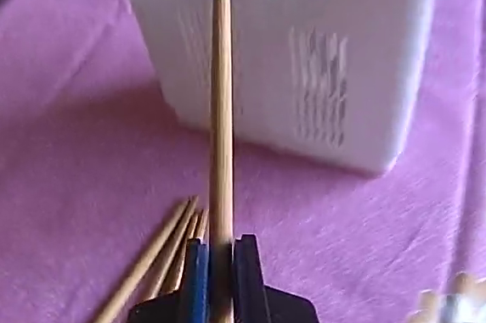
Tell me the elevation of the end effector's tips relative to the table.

10.7 cm

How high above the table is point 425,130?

0.0 cm

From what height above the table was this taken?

23.0 cm

